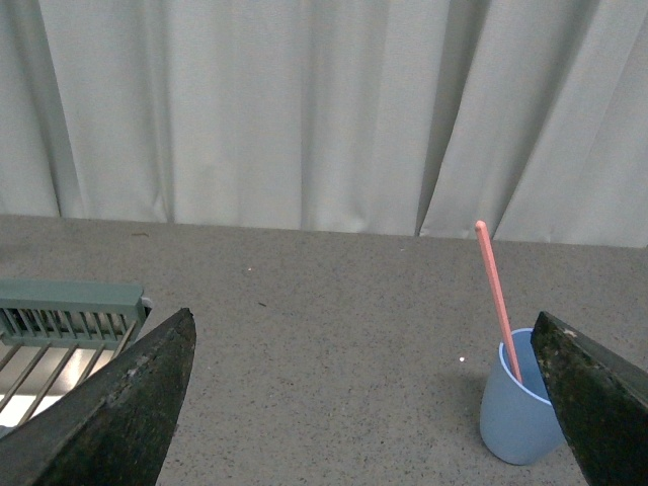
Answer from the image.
Q1. closer to camera: the green-grey ribbed rack at (61, 330) or the chopstick at (497, 299)?
A1. Should be the chopstick.

Q2. Determine whether the blue cup at (514, 415) or the point at (505, 69) is closer to the camera.
A2. The blue cup at (514, 415) is closer to the camera.

Q3. Now find how far the chopstick at (497, 299) is from the green-grey ribbed rack at (61, 330). Answer in centimetres. No need to be exact.
A3. Roughly 51 centimetres in a straight line.

Q4. Now determine: the point at (239, 262) or the point at (134, 341), which is farther from the camera?
A4. The point at (239, 262), by depth.

Q5. Guess how far the point at (29, 136) is from the lens. Answer in centimetres. No need to be exact.
A5. About 59 centimetres from the camera.

